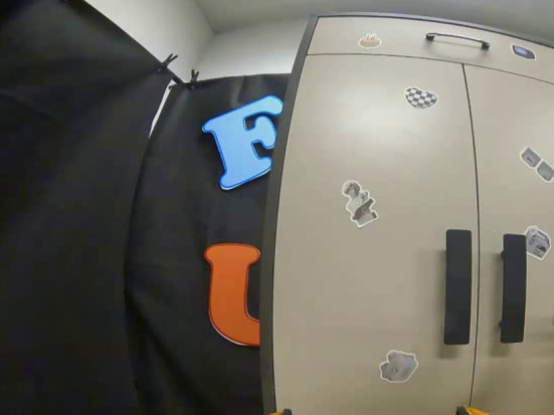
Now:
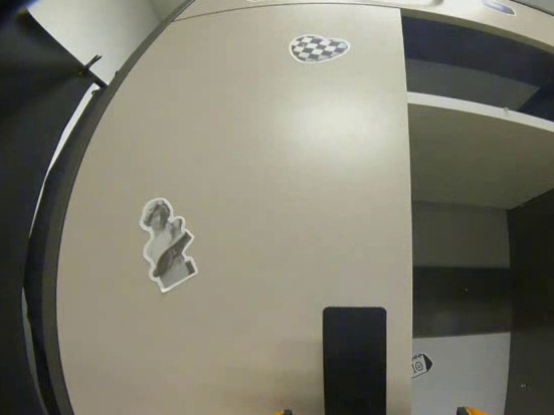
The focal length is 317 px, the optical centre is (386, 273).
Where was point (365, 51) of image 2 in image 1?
[448, 102]
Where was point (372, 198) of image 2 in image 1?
[459, 188]
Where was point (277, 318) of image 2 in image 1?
[417, 240]
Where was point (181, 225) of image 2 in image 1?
[366, 196]
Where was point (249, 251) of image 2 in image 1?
[404, 210]
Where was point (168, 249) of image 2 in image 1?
[359, 207]
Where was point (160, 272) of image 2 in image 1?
[355, 218]
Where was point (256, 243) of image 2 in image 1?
[407, 206]
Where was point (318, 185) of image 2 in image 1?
[434, 181]
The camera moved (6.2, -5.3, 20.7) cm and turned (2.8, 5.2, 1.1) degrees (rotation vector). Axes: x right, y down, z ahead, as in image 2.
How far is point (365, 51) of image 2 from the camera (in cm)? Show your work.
Match in image 1: (448, 102)
Lens distortion: too large to triangulate
Estimated depth ≈ 19.0 cm
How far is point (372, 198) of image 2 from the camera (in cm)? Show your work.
Match in image 1: (459, 188)
Lens distortion: too large to triangulate
Estimated depth ≈ 17.9 cm
